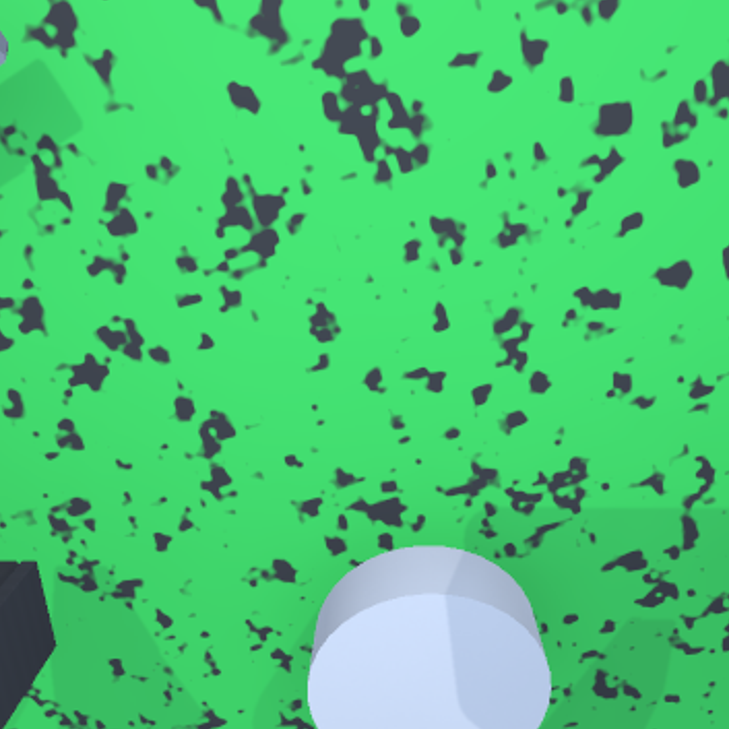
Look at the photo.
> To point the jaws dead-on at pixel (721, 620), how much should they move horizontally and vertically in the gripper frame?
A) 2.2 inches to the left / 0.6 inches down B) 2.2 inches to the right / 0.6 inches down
B
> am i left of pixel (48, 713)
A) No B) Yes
A
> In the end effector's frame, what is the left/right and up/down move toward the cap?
0.2 inches to the right / 0.5 inches down.
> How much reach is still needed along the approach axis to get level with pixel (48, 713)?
0.5 inches.
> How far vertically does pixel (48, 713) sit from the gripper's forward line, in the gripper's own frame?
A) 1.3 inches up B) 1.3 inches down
B
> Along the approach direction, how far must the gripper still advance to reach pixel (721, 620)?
0.5 inches.
